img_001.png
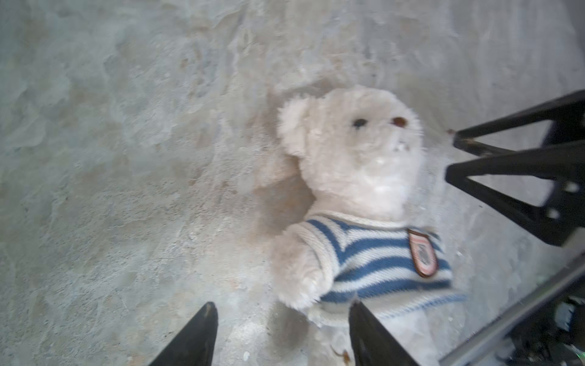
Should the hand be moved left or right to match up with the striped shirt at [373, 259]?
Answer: Right
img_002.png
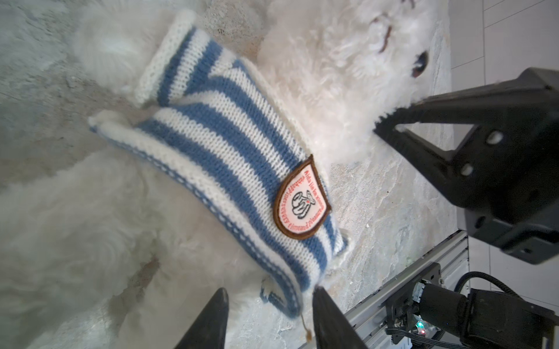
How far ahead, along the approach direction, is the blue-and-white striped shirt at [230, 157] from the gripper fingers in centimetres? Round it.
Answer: 2 centimetres
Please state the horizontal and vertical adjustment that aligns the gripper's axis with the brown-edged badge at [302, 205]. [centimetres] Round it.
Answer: 2 centimetres right and 3 centimetres up
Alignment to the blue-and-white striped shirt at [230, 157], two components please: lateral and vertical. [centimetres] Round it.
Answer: 2 centimetres left and 6 centimetres up
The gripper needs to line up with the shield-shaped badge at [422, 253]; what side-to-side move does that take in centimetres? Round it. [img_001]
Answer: 13 centimetres right
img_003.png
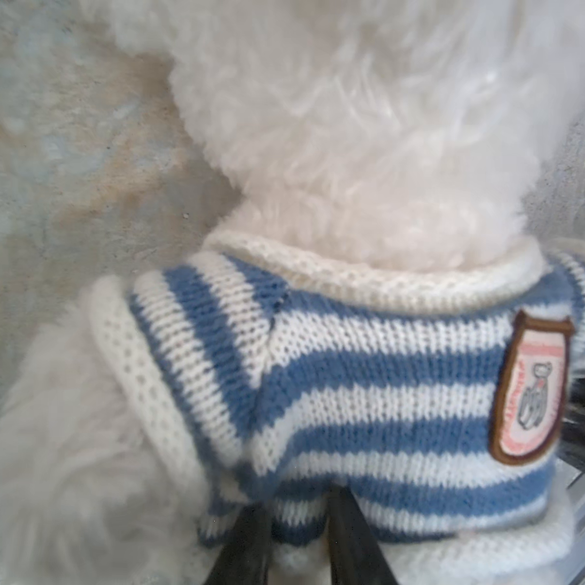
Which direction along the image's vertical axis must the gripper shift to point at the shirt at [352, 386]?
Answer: Up
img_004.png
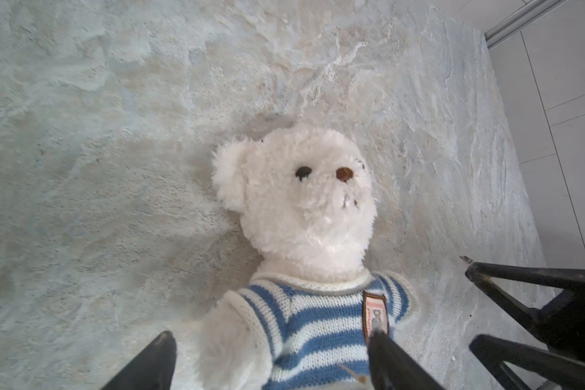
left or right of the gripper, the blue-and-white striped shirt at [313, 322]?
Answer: Right
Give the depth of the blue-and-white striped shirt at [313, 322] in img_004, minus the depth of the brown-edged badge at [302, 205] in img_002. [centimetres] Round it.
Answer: 5 centimetres
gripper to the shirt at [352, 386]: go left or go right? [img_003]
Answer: Right
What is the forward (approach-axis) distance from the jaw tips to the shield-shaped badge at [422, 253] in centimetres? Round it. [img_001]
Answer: 8 centimetres
